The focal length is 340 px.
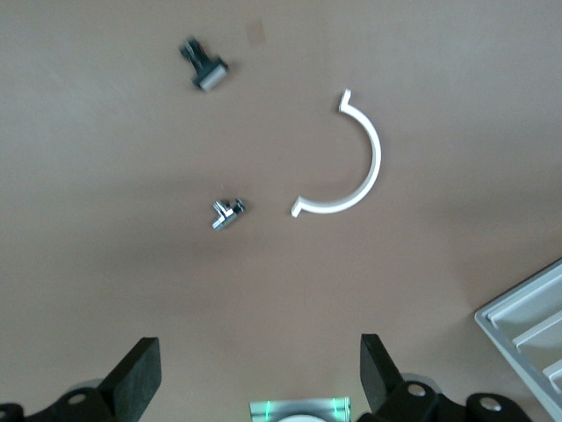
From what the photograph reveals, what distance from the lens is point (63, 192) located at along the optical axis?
54.0cm

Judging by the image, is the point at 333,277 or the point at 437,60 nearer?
the point at 437,60

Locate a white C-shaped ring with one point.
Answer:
(376, 158)

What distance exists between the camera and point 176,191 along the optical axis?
1.752 feet

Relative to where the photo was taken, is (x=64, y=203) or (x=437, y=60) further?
(x=64, y=203)

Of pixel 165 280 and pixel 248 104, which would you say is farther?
pixel 165 280

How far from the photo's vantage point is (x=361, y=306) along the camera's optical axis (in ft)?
1.921

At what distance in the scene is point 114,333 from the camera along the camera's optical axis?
61.7cm

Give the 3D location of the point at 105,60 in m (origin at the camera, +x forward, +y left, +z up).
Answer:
(0.481, 0.254, 0.220)

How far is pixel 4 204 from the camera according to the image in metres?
0.548

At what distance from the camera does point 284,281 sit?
57.6 centimetres

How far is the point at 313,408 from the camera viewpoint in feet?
2.148

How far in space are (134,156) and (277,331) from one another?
1.242 ft

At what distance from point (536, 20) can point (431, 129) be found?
0.608 ft

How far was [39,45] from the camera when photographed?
477 mm

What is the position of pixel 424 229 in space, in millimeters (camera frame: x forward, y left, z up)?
(541, -225, -24)

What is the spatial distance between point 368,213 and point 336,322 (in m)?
0.204

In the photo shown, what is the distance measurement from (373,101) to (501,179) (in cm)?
23.3
